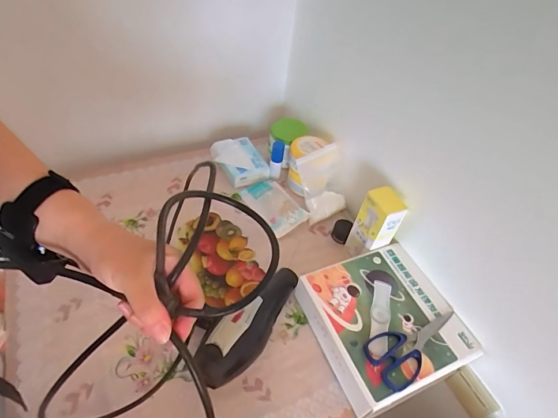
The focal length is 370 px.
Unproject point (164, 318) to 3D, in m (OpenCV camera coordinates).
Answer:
(-0.096, 0.092, 0.306)

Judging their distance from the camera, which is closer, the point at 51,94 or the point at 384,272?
the point at 384,272

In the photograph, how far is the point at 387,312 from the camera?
0.61m

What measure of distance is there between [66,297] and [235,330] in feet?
1.02

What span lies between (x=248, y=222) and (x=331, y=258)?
0.624 ft

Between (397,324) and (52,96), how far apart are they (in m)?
0.96

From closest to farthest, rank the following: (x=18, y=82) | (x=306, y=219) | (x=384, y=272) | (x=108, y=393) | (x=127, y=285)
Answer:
(x=127, y=285) → (x=108, y=393) → (x=384, y=272) → (x=306, y=219) → (x=18, y=82)

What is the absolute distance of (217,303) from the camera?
66.1cm

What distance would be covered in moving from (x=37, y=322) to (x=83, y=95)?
586mm

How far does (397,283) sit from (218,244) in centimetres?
35.0

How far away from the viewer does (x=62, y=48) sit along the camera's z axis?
865mm

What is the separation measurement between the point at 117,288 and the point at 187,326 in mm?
68

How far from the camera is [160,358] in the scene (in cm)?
58.6

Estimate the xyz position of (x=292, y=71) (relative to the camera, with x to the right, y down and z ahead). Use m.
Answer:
(0.026, -0.259, 0.689)

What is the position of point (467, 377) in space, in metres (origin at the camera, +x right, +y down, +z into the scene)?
(0.319, 0.285, 0.623)

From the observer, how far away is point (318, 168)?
771 millimetres

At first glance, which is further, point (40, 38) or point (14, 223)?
point (40, 38)

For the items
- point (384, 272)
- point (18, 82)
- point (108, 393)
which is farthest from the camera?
point (18, 82)

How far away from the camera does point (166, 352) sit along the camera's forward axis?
0.59m

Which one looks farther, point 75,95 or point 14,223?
point 75,95

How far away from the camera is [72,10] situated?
0.81 meters

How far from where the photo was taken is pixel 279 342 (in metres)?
0.63

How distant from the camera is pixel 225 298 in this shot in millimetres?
669
